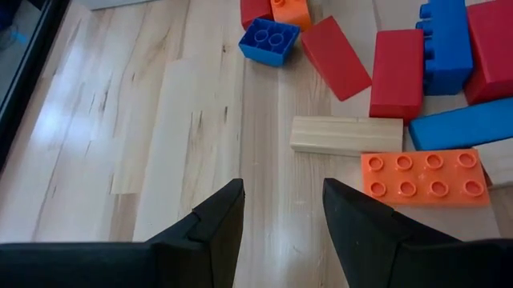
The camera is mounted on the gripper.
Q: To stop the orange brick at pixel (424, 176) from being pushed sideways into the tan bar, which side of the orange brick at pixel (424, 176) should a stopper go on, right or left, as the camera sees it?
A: left
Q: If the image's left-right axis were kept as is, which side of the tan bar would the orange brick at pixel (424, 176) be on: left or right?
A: right
